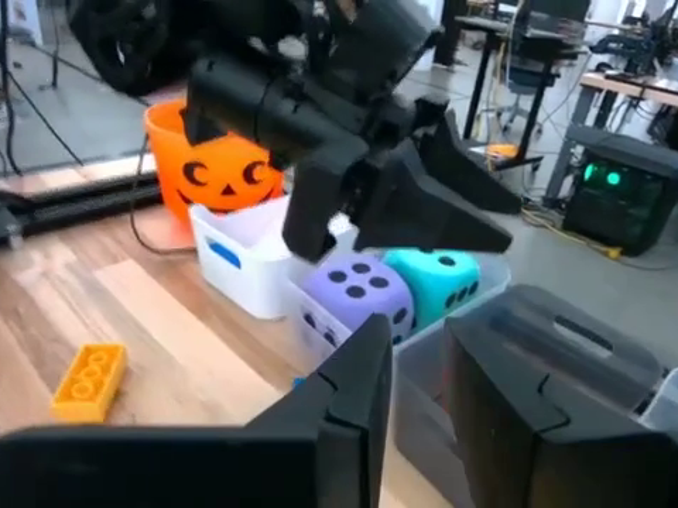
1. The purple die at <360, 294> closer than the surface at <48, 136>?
yes
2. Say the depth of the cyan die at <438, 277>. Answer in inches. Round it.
That's 16 in.
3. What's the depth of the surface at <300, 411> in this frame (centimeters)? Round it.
It's about 6 cm away.
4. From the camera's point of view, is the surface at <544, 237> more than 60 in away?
yes
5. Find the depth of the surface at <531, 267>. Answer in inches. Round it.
Around 92 in.
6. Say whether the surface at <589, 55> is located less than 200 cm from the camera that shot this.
no
